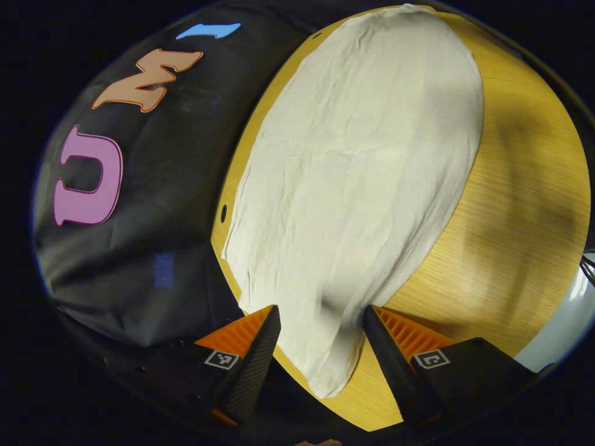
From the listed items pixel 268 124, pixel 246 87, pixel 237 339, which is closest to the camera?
pixel 237 339

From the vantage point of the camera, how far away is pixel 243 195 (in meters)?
0.397

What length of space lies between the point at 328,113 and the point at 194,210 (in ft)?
1.758

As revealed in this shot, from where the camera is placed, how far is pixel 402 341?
7.6cm

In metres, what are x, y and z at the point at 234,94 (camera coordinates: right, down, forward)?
(-0.234, -0.491, 0.515)

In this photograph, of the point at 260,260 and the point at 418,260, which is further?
the point at 260,260

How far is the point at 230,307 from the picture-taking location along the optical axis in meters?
0.638

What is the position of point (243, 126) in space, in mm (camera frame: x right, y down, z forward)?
(-196, -376, 593)

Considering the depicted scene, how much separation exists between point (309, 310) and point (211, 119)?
0.645 metres

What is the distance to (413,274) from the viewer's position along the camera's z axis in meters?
0.114

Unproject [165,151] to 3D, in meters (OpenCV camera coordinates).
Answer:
(-0.398, -0.237, 0.455)

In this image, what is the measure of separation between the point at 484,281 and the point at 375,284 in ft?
0.257

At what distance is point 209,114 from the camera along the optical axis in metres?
0.497

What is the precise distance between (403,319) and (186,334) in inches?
27.46

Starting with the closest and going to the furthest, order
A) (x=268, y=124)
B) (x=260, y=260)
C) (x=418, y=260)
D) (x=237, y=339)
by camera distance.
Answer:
(x=237, y=339) < (x=418, y=260) < (x=260, y=260) < (x=268, y=124)

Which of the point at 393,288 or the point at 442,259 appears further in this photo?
the point at 393,288

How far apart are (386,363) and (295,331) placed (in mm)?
143

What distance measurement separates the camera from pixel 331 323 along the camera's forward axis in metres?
0.155

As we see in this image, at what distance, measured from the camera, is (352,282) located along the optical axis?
0.480 feet

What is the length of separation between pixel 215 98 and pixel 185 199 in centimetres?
38.5

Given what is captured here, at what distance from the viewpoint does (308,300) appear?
188 mm

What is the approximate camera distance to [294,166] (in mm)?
262
